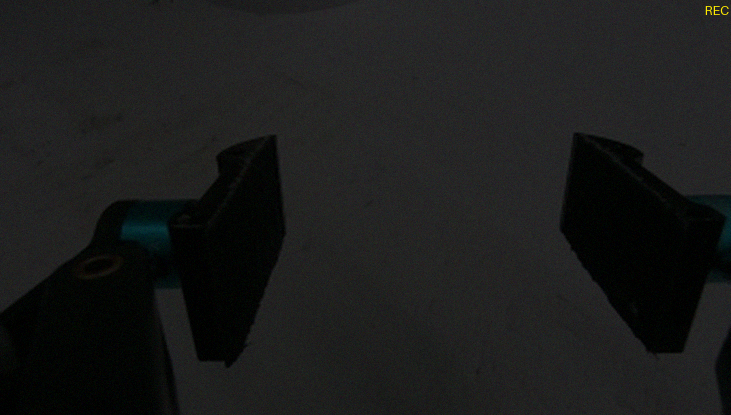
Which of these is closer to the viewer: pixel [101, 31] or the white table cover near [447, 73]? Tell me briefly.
Closer: the white table cover near [447, 73]

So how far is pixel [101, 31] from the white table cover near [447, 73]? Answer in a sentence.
The distance is about 217 mm.

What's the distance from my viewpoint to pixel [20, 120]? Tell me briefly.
About 244 mm.

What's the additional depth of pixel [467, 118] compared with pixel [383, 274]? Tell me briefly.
Estimated 50 mm.

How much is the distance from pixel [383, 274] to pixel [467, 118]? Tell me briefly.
roughly 97 mm

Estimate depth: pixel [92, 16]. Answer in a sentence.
Its depth is about 303 mm.

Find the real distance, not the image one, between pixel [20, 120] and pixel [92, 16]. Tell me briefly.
Around 99 mm, point to point.

